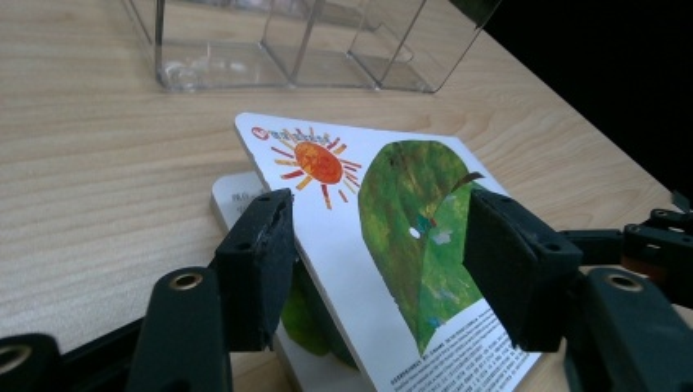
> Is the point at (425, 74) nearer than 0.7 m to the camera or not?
yes
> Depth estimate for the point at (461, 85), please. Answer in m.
about 0.37 m
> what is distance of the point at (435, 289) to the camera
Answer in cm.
about 15 cm
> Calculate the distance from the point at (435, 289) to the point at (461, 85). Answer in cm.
about 28 cm
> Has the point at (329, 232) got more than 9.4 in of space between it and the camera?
no
